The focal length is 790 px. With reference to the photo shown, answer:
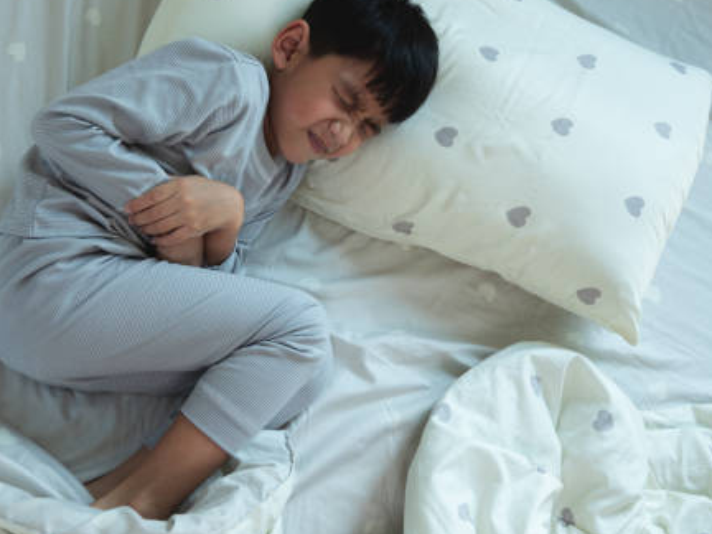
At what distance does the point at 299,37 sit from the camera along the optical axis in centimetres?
100

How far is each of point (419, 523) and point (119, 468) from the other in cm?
34

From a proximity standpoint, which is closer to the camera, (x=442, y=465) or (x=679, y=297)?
(x=442, y=465)

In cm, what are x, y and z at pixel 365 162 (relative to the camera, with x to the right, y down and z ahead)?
(1, -14, 105)

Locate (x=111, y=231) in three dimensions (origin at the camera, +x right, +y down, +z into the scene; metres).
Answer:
(-0.29, -0.04, 0.93)

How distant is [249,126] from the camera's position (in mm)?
986

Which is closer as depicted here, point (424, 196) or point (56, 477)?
point (56, 477)

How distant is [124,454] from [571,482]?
1.72 feet

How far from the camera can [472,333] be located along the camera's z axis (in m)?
1.09

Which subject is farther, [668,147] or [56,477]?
[668,147]

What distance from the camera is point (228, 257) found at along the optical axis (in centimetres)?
102

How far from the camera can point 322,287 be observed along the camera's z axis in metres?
1.05

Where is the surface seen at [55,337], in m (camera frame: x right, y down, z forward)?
(-0.33, 0.08, 0.86)

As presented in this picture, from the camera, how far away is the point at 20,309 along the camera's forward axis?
865 millimetres

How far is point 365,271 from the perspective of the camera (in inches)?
43.2

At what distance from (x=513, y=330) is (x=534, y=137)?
270 mm

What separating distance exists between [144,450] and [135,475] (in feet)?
0.17

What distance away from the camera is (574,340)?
1117mm

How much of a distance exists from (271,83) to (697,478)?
736 millimetres

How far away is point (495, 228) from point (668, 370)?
13.0 inches

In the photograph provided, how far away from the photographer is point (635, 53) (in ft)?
3.75
